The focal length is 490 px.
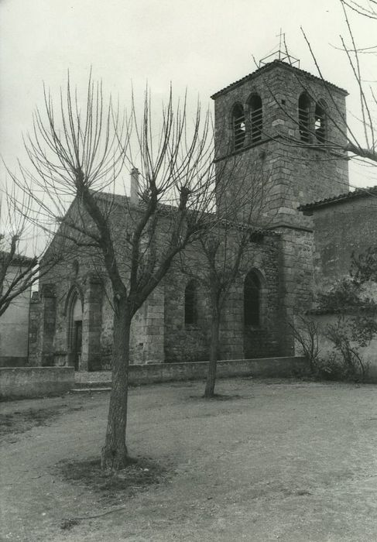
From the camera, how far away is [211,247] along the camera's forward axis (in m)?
11.5

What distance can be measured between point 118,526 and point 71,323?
55.9ft

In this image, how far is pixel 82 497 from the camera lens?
5.05 meters

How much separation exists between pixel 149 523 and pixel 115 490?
1.00 metres

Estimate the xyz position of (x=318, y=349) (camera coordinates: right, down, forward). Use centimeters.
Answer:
(418, 253, 1584)

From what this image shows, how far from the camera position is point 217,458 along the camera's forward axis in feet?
20.6

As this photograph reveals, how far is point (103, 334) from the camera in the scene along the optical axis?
17969 millimetres

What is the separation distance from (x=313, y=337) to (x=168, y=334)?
16.0 ft

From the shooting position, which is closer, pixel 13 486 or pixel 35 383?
pixel 13 486

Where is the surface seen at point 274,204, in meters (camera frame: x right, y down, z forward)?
(3.72, -2.87, 21.31)

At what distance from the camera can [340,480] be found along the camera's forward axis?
17.3 ft

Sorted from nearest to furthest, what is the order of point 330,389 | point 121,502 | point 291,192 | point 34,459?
1. point 121,502
2. point 34,459
3. point 330,389
4. point 291,192

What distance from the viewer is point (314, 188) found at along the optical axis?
2244 centimetres

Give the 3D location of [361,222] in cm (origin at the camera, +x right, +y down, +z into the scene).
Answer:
(575, -160, 1631)

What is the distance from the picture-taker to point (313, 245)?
1786 cm

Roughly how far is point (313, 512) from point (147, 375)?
964 centimetres

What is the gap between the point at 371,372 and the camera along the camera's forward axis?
14.2 meters

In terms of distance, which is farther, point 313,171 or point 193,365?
point 313,171

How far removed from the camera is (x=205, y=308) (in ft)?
59.9

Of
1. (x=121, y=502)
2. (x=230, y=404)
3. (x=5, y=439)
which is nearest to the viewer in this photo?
(x=121, y=502)

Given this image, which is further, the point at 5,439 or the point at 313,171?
the point at 313,171

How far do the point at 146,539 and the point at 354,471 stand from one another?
2736mm

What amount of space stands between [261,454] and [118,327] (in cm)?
248
